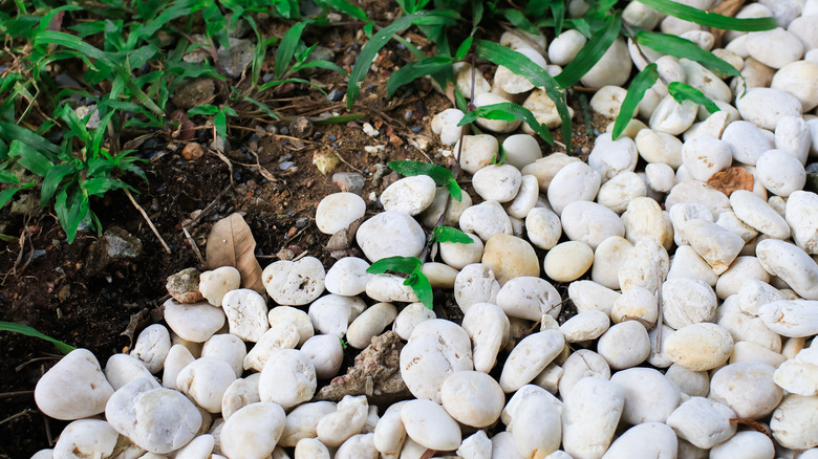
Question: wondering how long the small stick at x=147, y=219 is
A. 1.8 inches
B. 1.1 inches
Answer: A. 1.8 inches

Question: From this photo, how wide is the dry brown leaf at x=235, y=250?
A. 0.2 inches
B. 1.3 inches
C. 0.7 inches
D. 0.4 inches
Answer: B. 1.3 inches

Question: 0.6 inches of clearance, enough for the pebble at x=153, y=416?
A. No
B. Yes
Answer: A. No

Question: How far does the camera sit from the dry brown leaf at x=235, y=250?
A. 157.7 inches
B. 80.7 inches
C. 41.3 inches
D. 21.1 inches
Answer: D. 21.1 inches

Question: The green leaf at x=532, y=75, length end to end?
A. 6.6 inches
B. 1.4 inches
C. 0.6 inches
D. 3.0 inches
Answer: D. 3.0 inches

